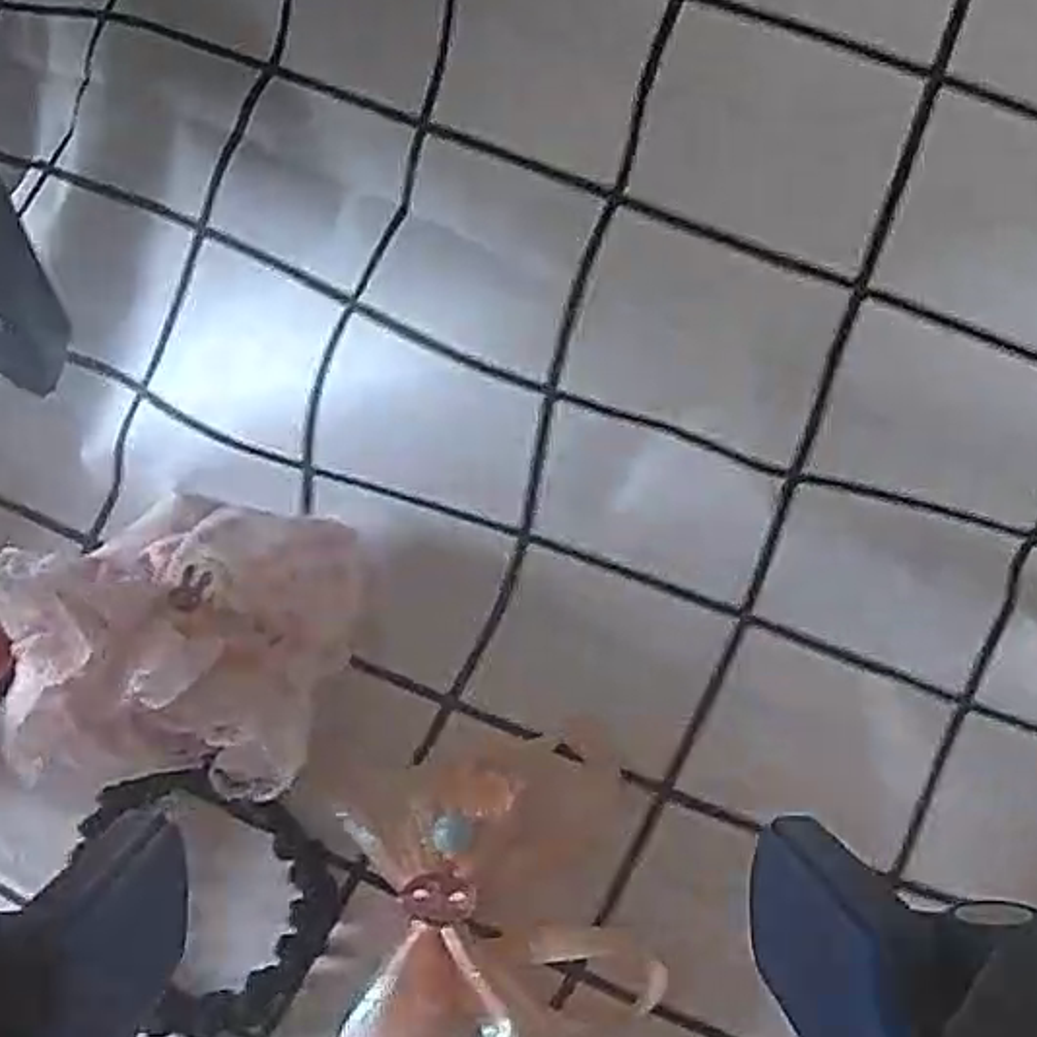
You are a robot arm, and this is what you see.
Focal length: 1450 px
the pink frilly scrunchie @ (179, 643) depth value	11 in
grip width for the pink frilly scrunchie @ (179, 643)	3 in
